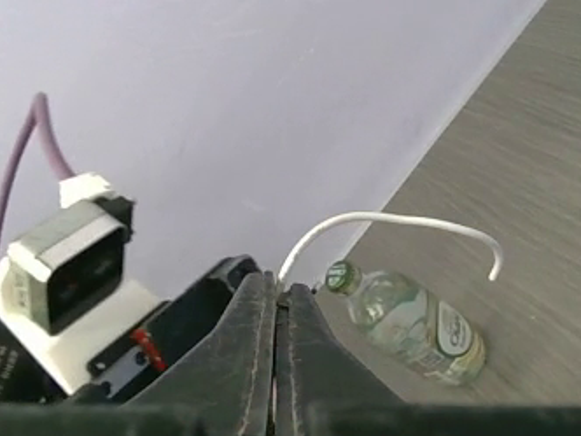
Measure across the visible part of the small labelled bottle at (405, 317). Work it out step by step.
True size: about 6.0 cm
Edge pixels: (385, 350), (424, 288)
Size in pixels = sqrt((424 - 385)^2 + (350 - 288)^2) = 73 px
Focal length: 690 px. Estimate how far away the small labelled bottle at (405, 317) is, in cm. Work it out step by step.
Distance = focal length * true size / size in pixels = 690 * 6.0 / 73 = 56.7 cm
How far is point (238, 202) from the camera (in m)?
0.828
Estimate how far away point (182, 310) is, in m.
0.298
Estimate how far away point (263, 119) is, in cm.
79.9
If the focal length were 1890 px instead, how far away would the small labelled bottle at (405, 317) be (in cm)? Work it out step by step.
Distance = focal length * true size / size in pixels = 1890 * 6.0 / 73 = 155.3 cm
